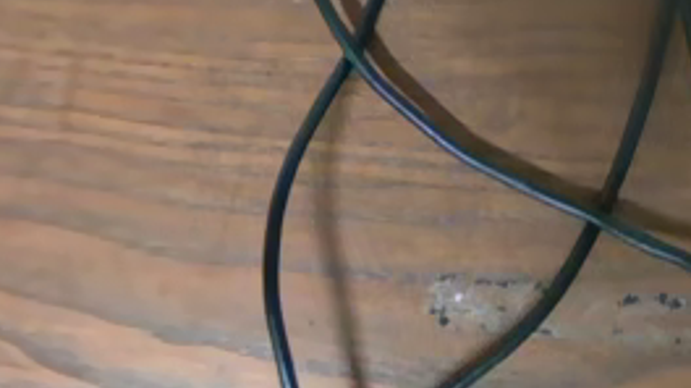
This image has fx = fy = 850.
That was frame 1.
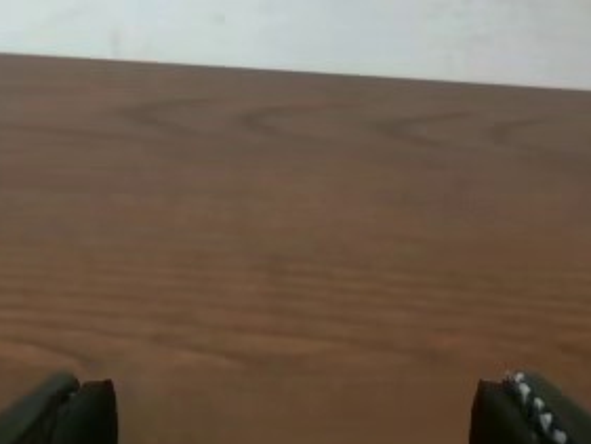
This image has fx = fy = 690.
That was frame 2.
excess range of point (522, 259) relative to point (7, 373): 115 millimeters
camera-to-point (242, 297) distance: 367 millimeters
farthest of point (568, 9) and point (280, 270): point (568, 9)
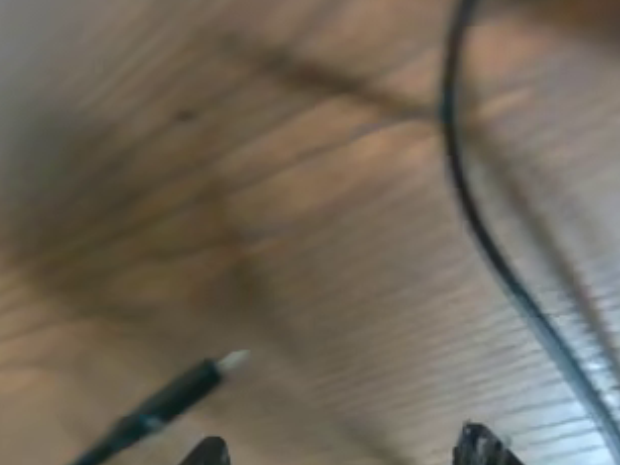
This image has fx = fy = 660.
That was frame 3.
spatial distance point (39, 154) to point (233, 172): 117 millimeters
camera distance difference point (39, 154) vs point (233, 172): 65 millimeters
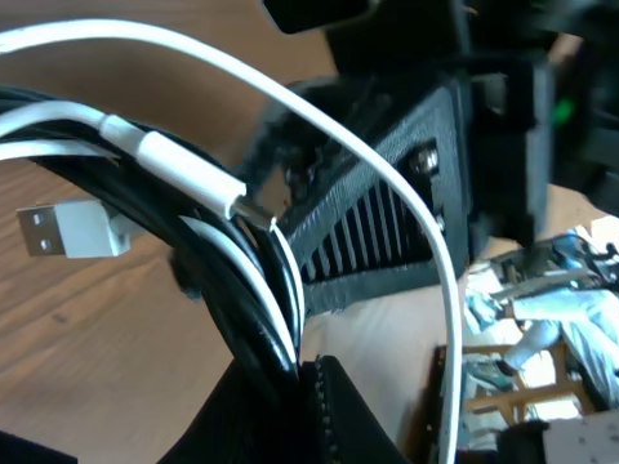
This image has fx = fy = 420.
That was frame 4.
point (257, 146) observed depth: 137 millimeters
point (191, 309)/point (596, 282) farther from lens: point (596, 282)
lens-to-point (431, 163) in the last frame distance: 121 millimeters
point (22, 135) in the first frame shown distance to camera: 287 millimeters
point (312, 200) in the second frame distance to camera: 451 millimeters
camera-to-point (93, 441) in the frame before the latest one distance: 331 millimeters
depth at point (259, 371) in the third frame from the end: 328 millimeters
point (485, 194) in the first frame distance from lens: 258 millimeters
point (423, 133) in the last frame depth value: 117 millimeters
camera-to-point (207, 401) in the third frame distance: 275 millimeters
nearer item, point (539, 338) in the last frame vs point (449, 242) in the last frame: point (449, 242) in the last frame
